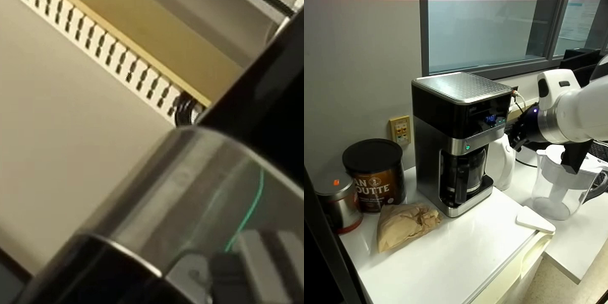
Camera distance of pixel [78, 122]? (Unit: inches)
28.0 inches
Judging from the image, how far is pixel [165, 18] from pixel [239, 258]? (Unit: inches)
22.1 inches
please estimate depth for pixel [239, 258]
(Unit: inches)
6.3 inches
is the camera less than 60 inches away from pixel [32, 56]
Return a boolean.
true
quick check: pixel [237, 129] or pixel [12, 26] closer to cam?
pixel [237, 129]
Not the pixel distance, the real one: how far is pixel [64, 184] from pixel [78, 122]? (Unit: inches)
2.6 inches
Guess how far pixel [165, 18] is from the lens. (Unit: inches)
27.6 inches
Estimate the distance that separates pixel [12, 26] and pixel [32, 56]. (Unit: inches)
1.5 inches
